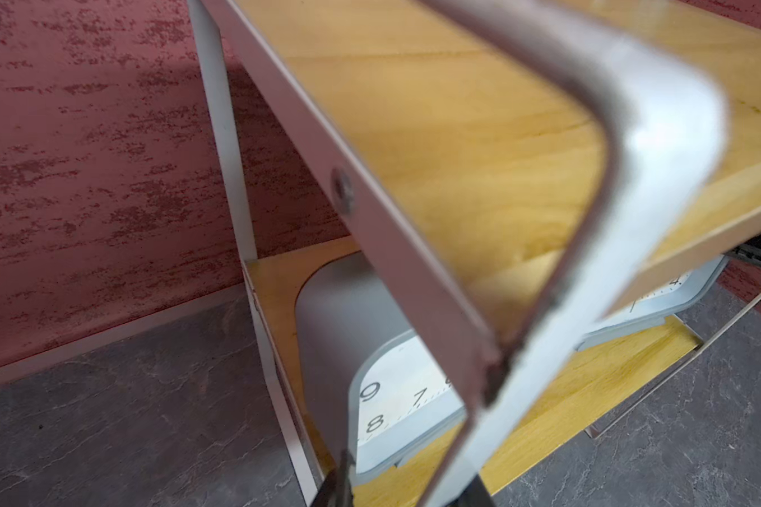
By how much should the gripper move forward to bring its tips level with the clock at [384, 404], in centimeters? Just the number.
5.2
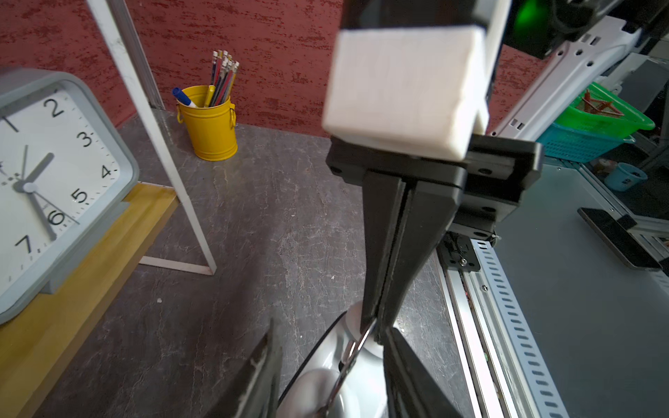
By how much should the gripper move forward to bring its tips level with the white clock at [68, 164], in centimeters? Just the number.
11.4
